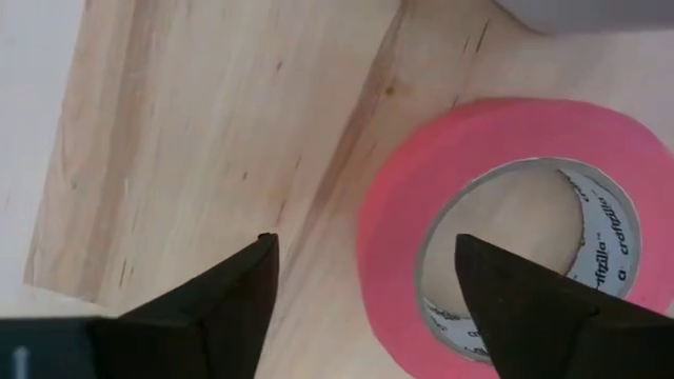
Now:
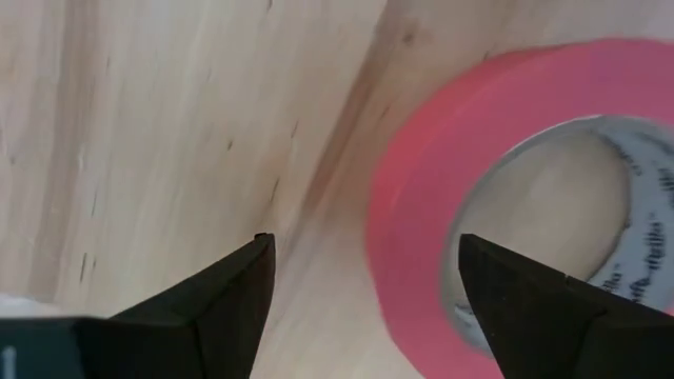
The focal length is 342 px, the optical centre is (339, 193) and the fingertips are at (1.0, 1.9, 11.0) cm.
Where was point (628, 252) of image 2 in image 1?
[582, 266]
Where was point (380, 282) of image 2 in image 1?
[364, 288]
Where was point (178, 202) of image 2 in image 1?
[202, 221]
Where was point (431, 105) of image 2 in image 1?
[408, 145]
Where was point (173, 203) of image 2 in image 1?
[198, 222]
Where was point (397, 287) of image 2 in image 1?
[378, 293]
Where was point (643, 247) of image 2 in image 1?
[595, 263]
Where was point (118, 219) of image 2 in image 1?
[153, 234]
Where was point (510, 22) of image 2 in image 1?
[472, 80]
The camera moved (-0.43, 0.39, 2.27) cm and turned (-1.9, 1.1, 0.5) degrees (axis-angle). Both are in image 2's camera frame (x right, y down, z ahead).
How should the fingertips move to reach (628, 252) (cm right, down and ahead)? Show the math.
In image 1: (582, 266)
Lens distortion: small
Corrected for the turn = (582, 266) rotated by (1.9, -1.1, -0.5) degrees = (571, 251)
Parallax in x = 571 - 628 = -57 px
Pixels from centre = 571 - 339 = 232 px
Depth = (focal length · move right - pixels from centre · move ahead) / parallax = (342 · (-0.43) - 232 · 2.27) / (-57) = (-147.06 - 526.64) / (-57) = -673.7 / (-57) = 11.8 cm
Right of the camera = (x - centre x) · depth / focal length = (628 - 339) · 11.8 / 342 = 10.0 cm
Down from the camera = (y - centre y) · depth / focal length = (252 - 193) · 11.8 / 342 = 2.0 cm
From the fingertips = (right, down, depth) - fingertips = (10.0, 2.0, 11.8) - (1.0, 1.9, 11.0) = (9.0, 0.1, 0.8) cm
If I closed now, would that point be between the fingertips? no
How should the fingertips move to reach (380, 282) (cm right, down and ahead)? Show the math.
In image 1: (364, 288)
Lens distortion: small
Corrected for the turn = (364, 288) rotated by (1.9, -1.1, -0.5) degrees = (358, 276)
Parallax in x = 358 - 380 = -22 px
Pixels from centre = 358 - 339 = 19 px
Depth = (focal length · move right - pixels from centre · move ahead) / parallax = (342 · (-0.43) - 19 · 2.27) / (-22) = (-147.06 - 43.13) / (-22) = -190.19 / (-22) = 8.6 cm
Right of the camera = (x - centre x) · depth / focal length = (380 - 339) · 8.6 / 342 = 1.0 cm
Down from the camera = (y - centre y) · depth / focal length = (282 - 193) · 8.6 / 342 = 2.2 cm
From the fingertips = (right, down, depth) - fingertips = (1.0, 2.2, 8.6) - (1.0, 1.9, 11.0) = (0.0, 0.3, -2.4) cm
If I closed now, would that point be between the fingertips? yes
